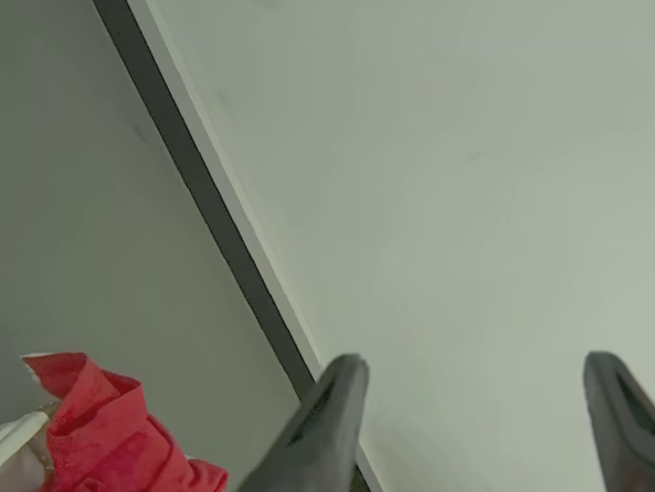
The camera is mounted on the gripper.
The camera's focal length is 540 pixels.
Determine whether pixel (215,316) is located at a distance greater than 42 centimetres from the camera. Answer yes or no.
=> Yes.
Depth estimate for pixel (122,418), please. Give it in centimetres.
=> 41.9 centimetres.
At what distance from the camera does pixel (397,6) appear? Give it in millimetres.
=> 588 millimetres.
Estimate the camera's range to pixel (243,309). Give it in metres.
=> 0.821 metres.
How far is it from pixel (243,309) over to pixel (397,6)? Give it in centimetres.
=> 45.2 centimetres.
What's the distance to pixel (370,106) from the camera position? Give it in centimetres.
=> 64.2 centimetres.
